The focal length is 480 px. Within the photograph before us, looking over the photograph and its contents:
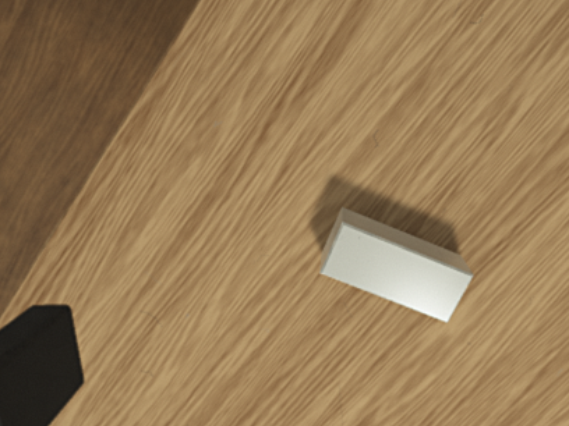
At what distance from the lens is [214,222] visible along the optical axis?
271mm

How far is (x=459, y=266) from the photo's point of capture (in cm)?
23.7

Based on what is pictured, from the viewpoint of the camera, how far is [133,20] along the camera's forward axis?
0.96 m

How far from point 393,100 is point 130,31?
2.840 ft

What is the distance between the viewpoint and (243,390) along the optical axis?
0.30m

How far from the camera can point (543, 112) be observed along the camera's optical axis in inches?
9.21

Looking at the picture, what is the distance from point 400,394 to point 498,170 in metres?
0.15

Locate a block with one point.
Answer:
(395, 265)

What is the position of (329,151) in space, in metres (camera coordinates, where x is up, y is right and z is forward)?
(0.033, 0.025, 0.252)

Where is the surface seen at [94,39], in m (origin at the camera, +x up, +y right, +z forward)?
(0.344, -0.374, 0.983)

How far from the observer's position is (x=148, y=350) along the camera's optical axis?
0.30 m

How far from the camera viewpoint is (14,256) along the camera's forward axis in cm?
114.0

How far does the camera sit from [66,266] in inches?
11.34
